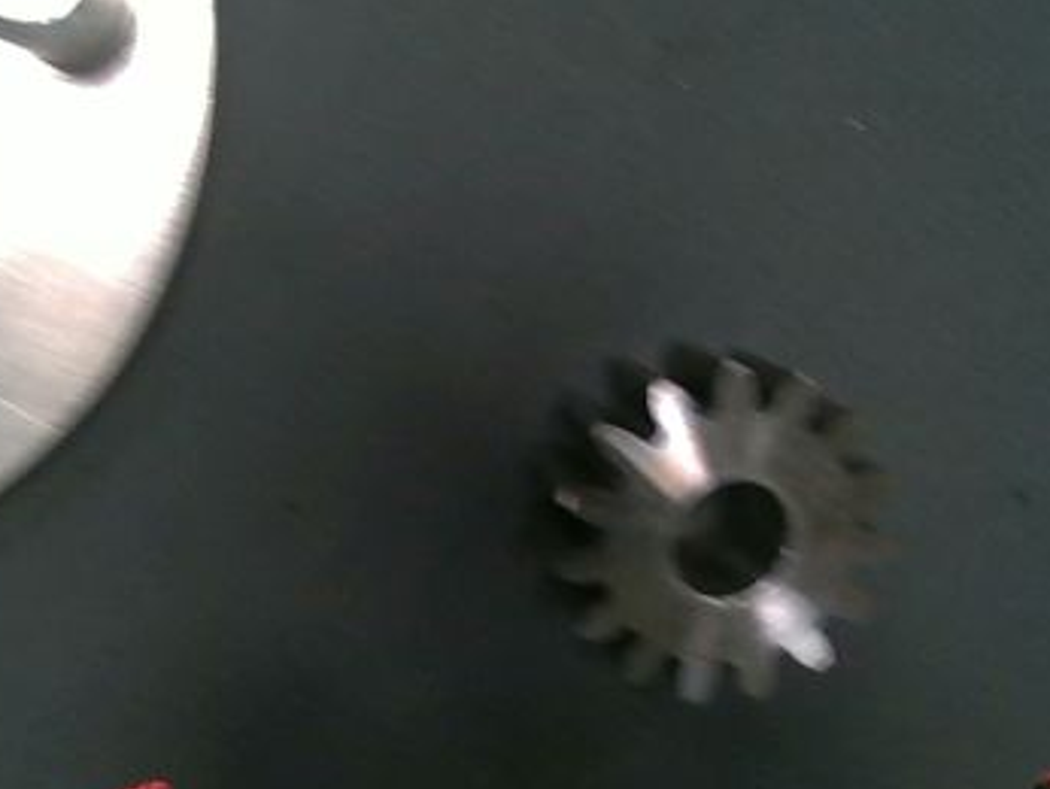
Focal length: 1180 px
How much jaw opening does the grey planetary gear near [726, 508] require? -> ~1.6 in
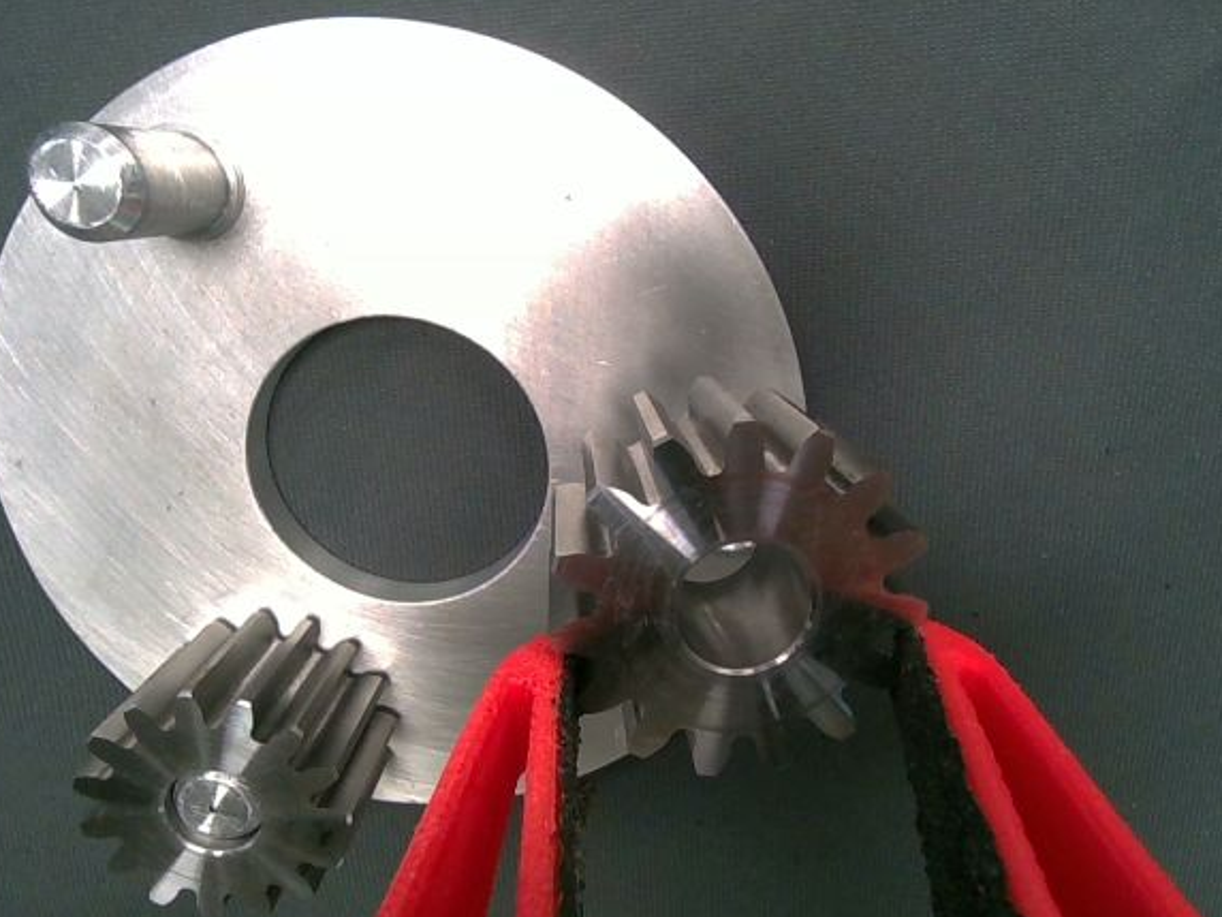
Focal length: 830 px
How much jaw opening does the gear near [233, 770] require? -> ~1.5 in
